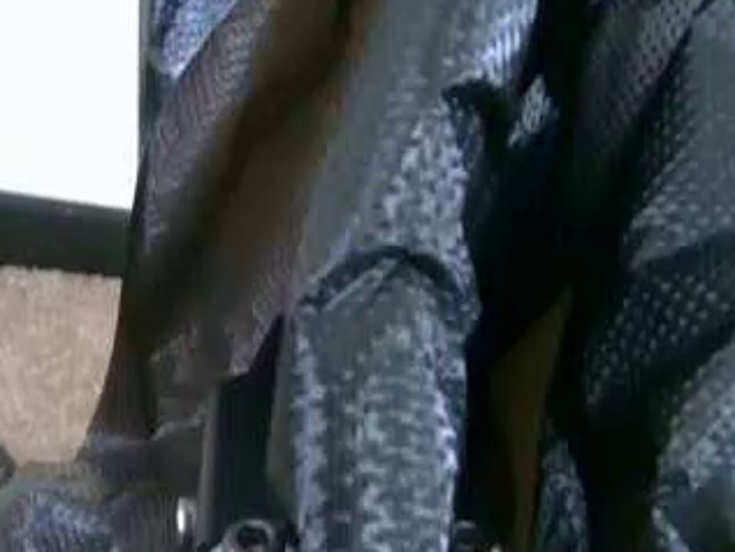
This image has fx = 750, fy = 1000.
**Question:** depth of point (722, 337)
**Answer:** 12.7 centimetres

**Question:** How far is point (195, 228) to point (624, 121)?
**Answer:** 7.1 centimetres

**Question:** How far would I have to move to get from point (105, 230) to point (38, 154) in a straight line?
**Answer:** 7.3 centimetres

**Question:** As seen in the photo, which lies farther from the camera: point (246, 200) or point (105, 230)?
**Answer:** point (105, 230)

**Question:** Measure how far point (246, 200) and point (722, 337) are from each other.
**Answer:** 7.7 centimetres

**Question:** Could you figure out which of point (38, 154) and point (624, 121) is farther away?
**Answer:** point (38, 154)

